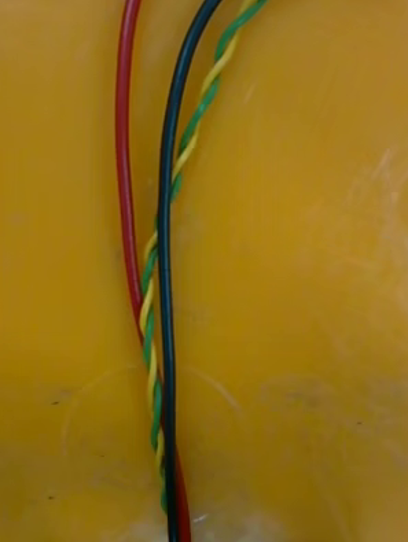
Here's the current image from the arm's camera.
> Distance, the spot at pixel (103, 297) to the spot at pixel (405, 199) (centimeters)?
4.8 cm
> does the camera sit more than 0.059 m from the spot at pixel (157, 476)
yes
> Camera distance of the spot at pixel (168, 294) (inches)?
3.3 in
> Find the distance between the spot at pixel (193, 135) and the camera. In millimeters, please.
81 mm
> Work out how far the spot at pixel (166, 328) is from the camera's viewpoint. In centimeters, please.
8.5 cm
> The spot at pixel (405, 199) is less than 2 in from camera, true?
no
